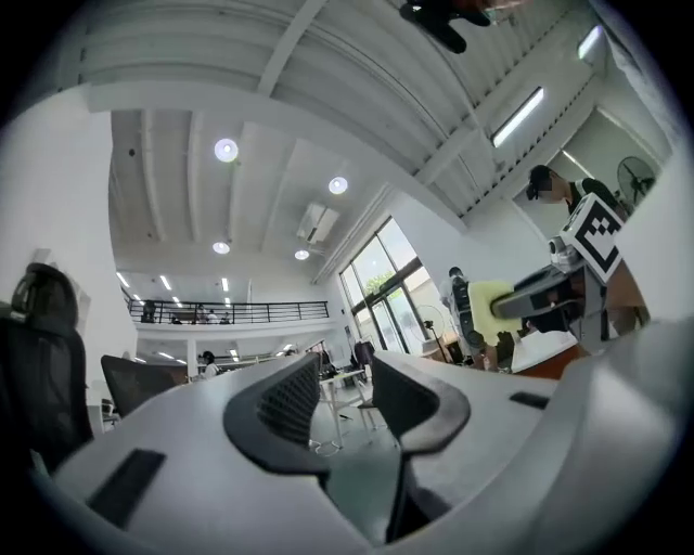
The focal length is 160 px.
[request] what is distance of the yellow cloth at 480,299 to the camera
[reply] 0.18 m
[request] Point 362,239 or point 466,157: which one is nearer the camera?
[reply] point 466,157
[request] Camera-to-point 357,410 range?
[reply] 2.30 m
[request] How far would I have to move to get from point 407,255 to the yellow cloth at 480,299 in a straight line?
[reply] 4.56 m
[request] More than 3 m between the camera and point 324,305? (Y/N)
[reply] Y
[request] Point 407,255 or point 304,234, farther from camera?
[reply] point 304,234
